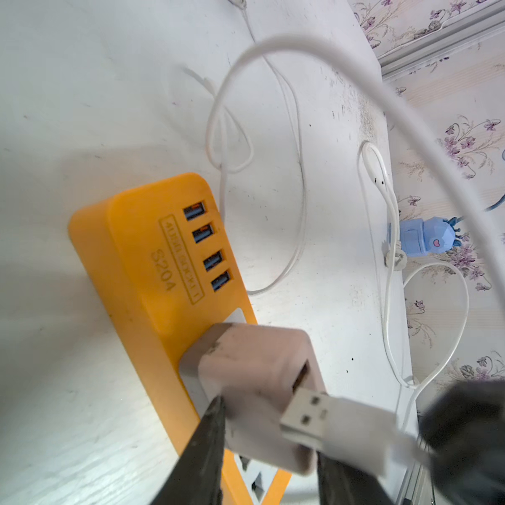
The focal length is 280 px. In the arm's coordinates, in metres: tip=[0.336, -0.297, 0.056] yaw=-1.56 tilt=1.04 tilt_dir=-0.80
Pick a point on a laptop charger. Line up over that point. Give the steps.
Laptop charger: pixel (256, 371)
Spot straight below the gripper: (167, 377)
Gap right in the image ≈ -0.013 m (measured parallel to the ground, though from here the point appears right of the landing spot)
Gap up in the image ≈ 0.014 m
Image right, in the arm's axes = (cos(yaw), sin(yaw)) = (cos(-1.56), sin(-1.56)) = (0.011, -1.000)
Image up, in the arm's axes = (-sin(yaw), cos(yaw)) = (1.000, 0.011)
Move = gap right × image right + gap up × image up = -0.013 × (0.011, -1.000) + 0.014 × (1.000, 0.011) = (0.014, 0.013) m
Goal = tip + move = (0.336, -0.297) + (0.014, 0.013) = (0.350, -0.284) m
Length of the move = √(0.014² + 0.013²) = 0.019 m
Lined up already (within 0.02 m)? 0.019 < 0.02, so yes
